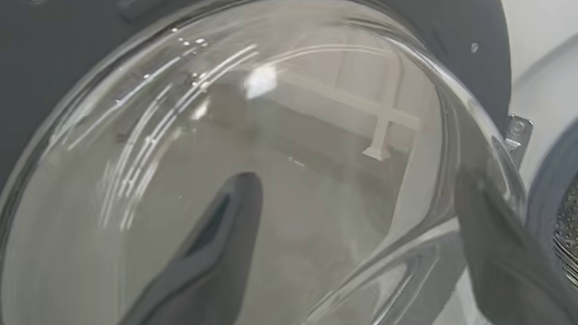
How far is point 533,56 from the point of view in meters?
0.387

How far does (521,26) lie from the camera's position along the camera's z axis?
39.0 cm

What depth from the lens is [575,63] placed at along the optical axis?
0.384 m

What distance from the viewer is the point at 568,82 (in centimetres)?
39.2
